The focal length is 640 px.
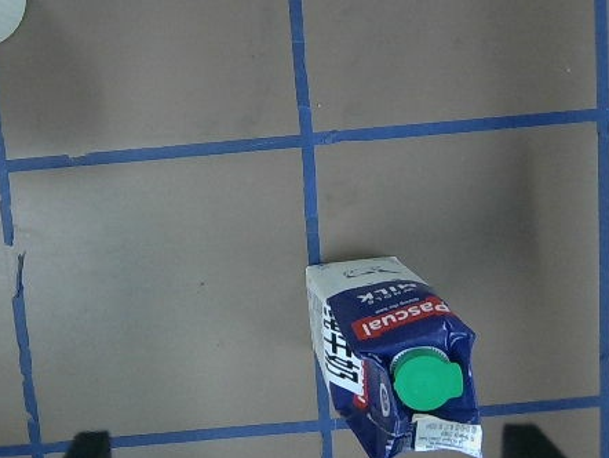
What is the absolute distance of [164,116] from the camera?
500mm

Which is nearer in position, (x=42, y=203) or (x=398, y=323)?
(x=398, y=323)

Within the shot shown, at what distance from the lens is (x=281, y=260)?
0.527 metres

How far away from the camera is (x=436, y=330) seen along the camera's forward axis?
35.5cm

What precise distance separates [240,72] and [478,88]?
189mm

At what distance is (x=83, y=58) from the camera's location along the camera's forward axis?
48.8 cm

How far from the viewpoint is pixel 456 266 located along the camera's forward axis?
540 millimetres

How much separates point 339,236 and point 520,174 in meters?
0.153

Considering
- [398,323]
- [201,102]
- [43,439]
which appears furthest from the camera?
[43,439]

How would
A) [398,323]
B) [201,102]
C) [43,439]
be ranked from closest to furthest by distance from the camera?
[398,323], [201,102], [43,439]

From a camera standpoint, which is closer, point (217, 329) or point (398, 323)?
point (398, 323)

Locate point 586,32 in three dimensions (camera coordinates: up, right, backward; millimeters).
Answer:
(155, 221, -517)

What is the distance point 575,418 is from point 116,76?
1.565ft

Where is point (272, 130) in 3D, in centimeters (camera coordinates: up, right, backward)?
(7.9, -2.6, -50.9)

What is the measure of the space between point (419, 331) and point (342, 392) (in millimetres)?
86

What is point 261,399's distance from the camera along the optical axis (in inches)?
21.43

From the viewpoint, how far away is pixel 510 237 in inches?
21.23

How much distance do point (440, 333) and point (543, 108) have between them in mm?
256

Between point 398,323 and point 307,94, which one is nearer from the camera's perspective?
point 398,323

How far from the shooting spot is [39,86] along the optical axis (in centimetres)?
48.9

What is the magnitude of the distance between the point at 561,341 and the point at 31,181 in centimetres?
45.7

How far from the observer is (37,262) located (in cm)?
51.1

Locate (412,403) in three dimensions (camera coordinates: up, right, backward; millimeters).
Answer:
(-92, 57, -347)
